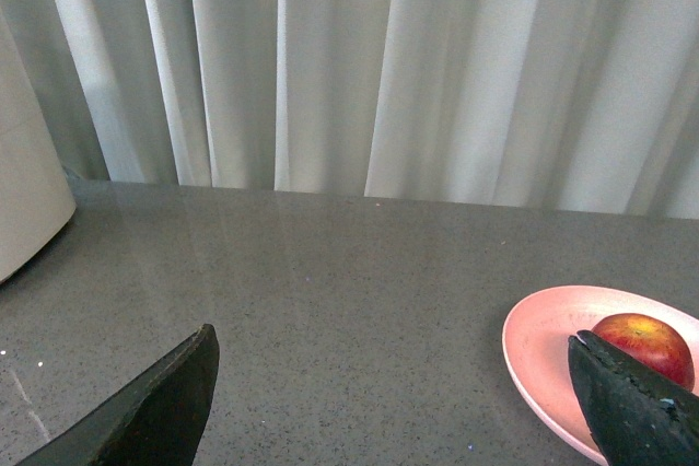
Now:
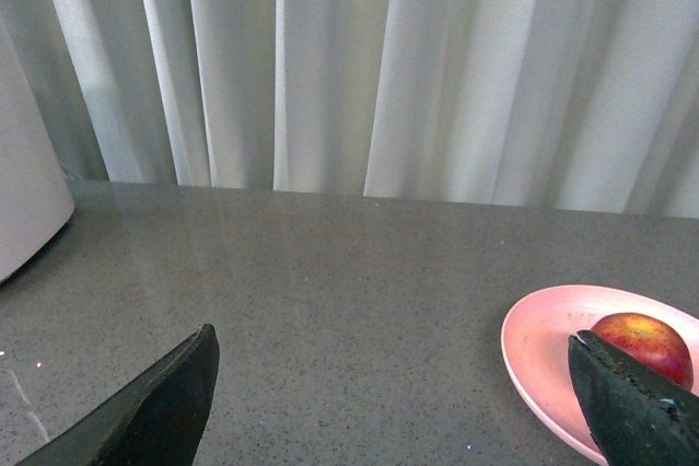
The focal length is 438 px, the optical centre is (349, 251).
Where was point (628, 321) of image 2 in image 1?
[629, 321]
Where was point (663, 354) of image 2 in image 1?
[664, 355]
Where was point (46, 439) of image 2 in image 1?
[47, 438]
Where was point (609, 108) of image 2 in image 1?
[610, 110]
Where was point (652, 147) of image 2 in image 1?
[653, 148]
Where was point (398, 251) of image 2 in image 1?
[399, 251]
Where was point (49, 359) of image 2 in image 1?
[51, 358]
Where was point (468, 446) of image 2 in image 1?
[469, 446]
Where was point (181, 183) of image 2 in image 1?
[182, 182]
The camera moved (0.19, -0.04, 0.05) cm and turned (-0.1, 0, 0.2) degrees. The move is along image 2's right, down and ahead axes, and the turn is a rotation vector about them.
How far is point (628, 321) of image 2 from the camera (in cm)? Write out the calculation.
Same point in image 1: (629, 321)
Lens distortion: small
Corrected for the turn = (629, 321) rotated by (0.1, 0, -0.2) degrees = (629, 319)
Shift in y = 319 − 321 = -2 px, too small to triangulate
Depth by eye ≈ 36.3 cm
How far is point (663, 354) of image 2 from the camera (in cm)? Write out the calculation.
Same point in image 1: (664, 355)
Lens distortion: small
Corrected for the turn = (664, 355) rotated by (0.1, 0, -0.2) degrees = (664, 353)
Shift in x = 664 − 663 = 1 px, too small to triangulate
Depth by eye ≈ 33.6 cm
